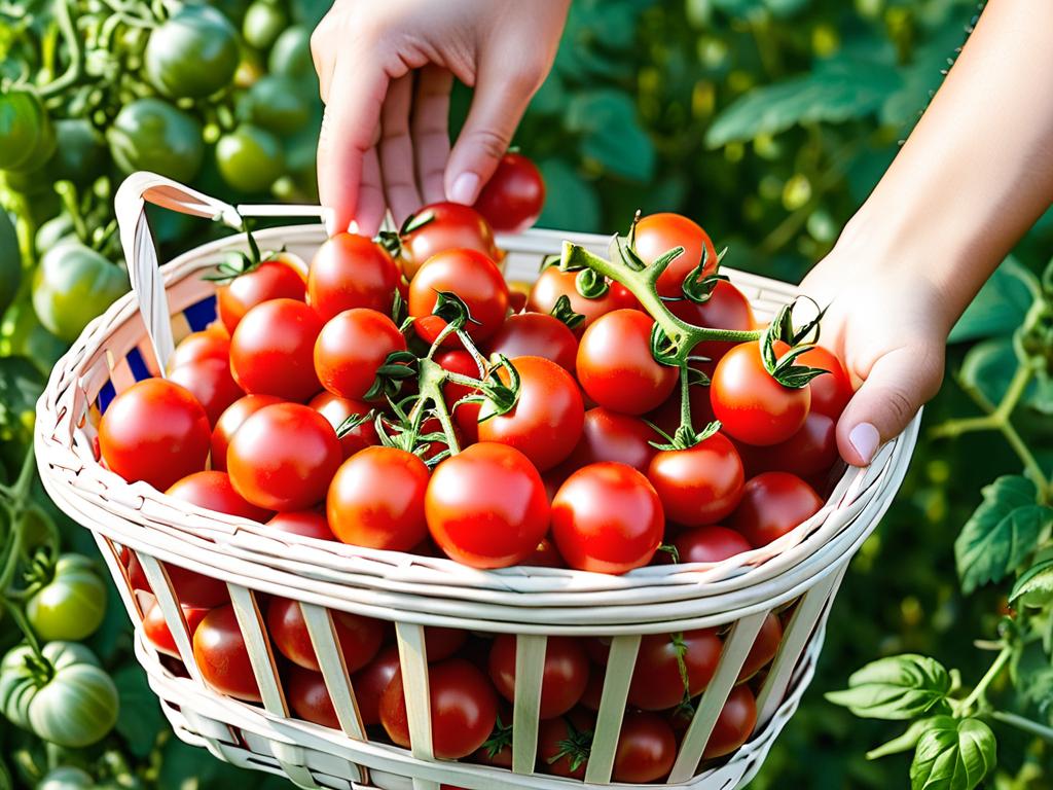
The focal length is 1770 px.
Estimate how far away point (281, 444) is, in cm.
67.1
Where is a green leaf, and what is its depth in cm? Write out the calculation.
Location: (896, 688)
Edges: (827, 697), (950, 681)
Size in the image = sqrt((950 - 827)^2 + (697 - 681)^2) = 124 px
True size: about 5.2 cm
Distance from the camera = focal length * true size / size in the image = 1770 * 5.2 / 124 = 74.2 cm
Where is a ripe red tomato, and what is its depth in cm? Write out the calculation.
Location: (486, 506)
Edges: (459, 453), (515, 564)
Size in the image = sqrt((515 - 459)^2 + (564 - 453)^2) = 124 px
True size: about 4.4 cm
Distance from the camera = focal length * true size / size in the image = 1770 * 4.4 / 124 = 62.8 cm
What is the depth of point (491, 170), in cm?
87.0
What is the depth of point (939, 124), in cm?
77.4
